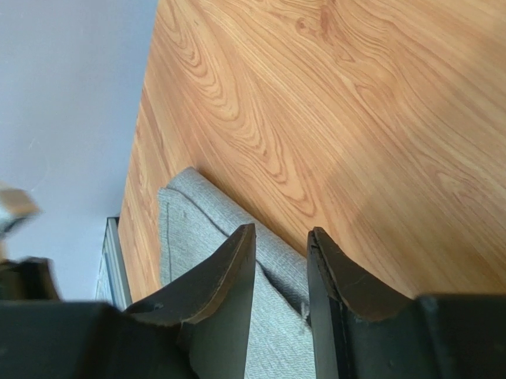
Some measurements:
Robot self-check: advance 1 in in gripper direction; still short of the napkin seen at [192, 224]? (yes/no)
yes
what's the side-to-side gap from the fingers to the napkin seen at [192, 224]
left: 69 mm
